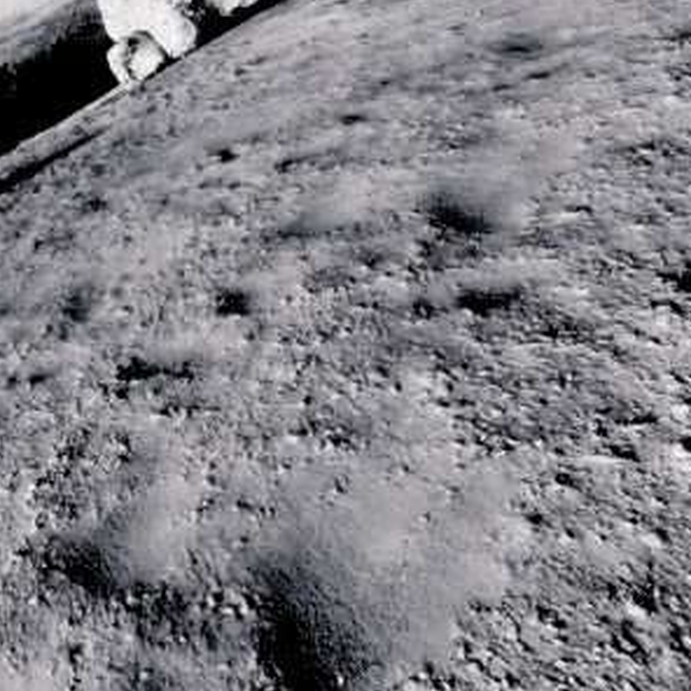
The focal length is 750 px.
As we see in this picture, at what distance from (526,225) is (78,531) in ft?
12.6

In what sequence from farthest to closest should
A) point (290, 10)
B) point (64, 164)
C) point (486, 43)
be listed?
point (290, 10), point (64, 164), point (486, 43)

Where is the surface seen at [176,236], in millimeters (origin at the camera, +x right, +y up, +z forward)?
(-1972, 1190, 8663)

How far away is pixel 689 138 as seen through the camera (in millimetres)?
6055

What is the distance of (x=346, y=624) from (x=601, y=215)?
3.55 metres

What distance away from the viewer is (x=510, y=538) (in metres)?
3.41

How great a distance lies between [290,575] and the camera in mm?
3600

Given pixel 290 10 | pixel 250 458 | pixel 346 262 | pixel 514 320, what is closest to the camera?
pixel 250 458

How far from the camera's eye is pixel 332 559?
3612mm

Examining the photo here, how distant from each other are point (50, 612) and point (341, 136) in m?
6.87

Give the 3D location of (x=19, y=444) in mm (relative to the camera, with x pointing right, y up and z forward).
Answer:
(-2676, -809, 5774)

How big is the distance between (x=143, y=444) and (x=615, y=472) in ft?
9.98

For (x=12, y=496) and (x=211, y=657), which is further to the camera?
(x=12, y=496)

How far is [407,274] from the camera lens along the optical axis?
5880 mm

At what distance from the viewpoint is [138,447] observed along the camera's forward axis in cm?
507

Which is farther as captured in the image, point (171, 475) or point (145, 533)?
point (171, 475)

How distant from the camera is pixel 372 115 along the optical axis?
9585mm

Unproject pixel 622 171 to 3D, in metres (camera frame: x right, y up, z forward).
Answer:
(1.93, 1.18, 6.02)

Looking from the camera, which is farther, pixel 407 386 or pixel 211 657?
pixel 407 386

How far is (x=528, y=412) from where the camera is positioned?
4.11 metres

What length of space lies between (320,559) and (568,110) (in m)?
5.18

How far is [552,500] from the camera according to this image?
3.53 metres

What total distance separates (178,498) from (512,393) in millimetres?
2036
